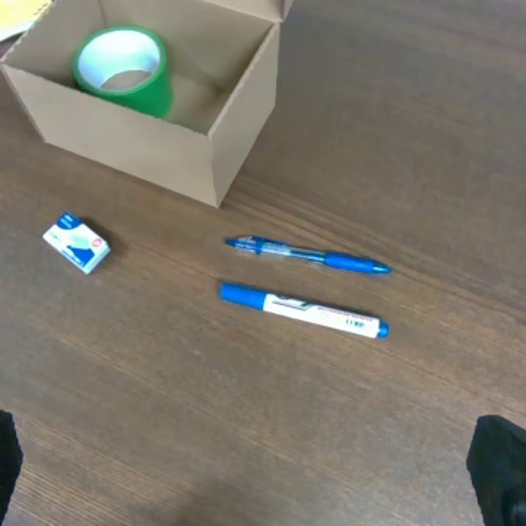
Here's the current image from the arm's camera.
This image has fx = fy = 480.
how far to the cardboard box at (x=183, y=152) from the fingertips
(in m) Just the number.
0.309
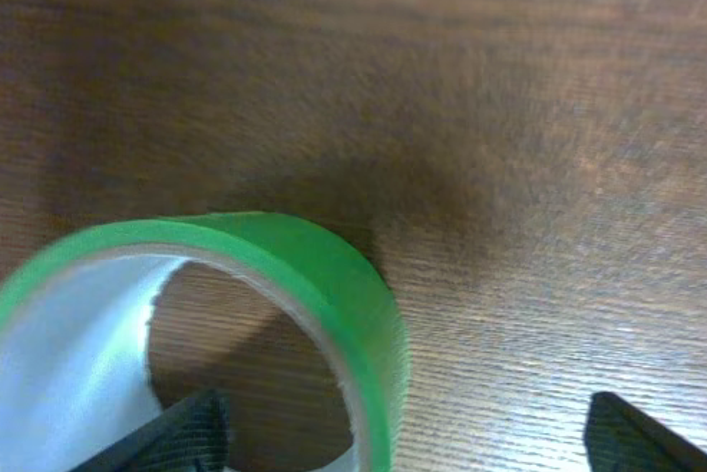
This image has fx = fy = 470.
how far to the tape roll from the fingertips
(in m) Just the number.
0.083
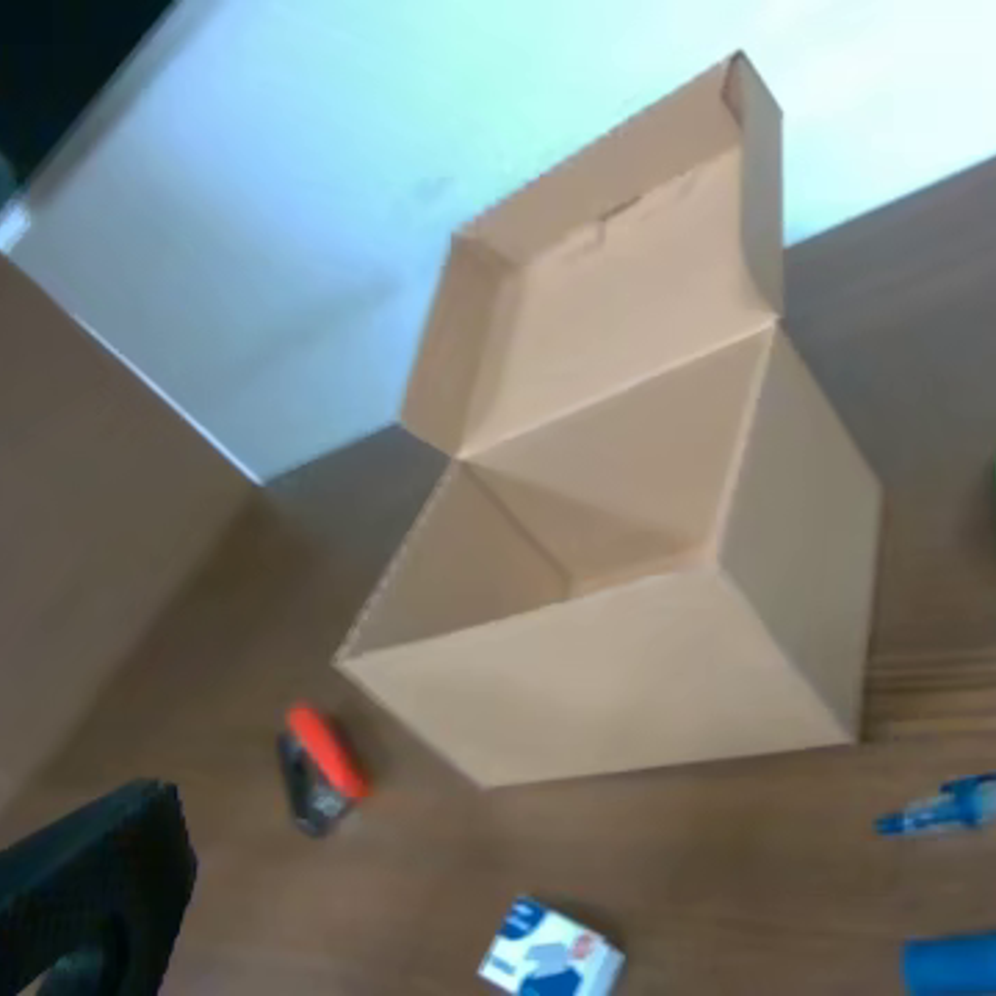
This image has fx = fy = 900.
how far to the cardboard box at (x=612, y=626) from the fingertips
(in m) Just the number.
0.207
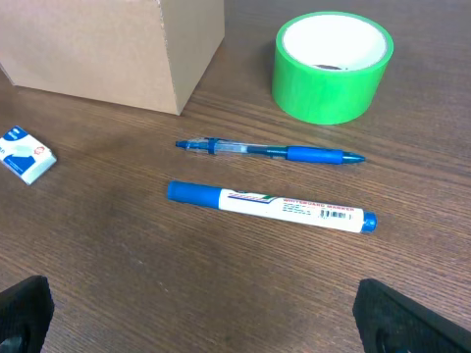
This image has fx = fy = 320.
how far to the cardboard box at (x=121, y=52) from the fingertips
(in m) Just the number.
0.209
